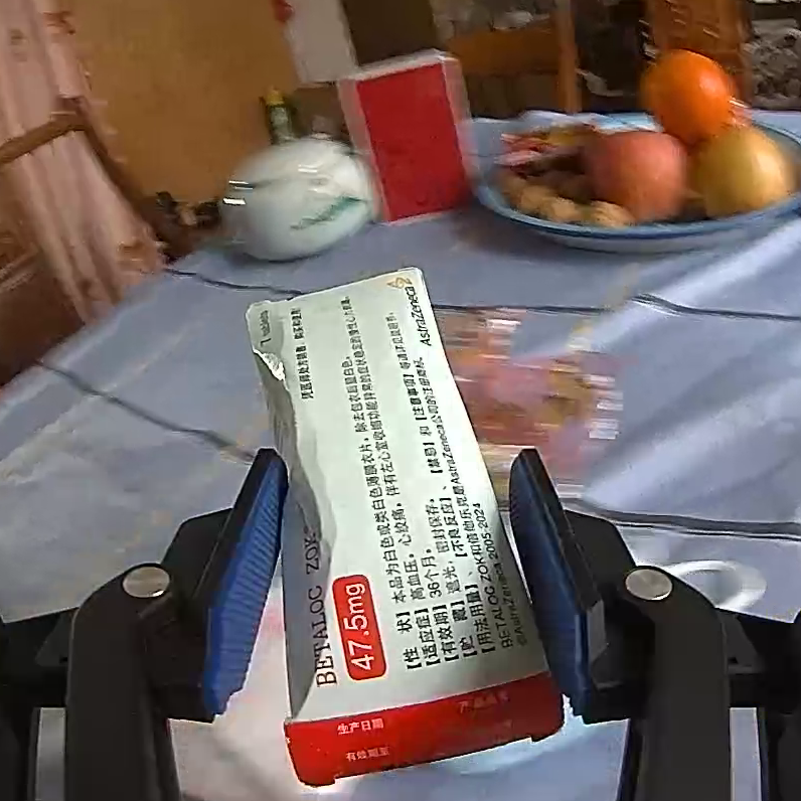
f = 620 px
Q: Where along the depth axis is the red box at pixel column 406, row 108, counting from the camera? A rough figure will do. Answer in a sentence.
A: Looking through the camera, the red box at pixel column 406, row 108 is about 53 centimetres away.
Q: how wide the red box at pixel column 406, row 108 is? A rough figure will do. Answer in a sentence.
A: The breadth of the red box at pixel column 406, row 108 is about 10 centimetres.
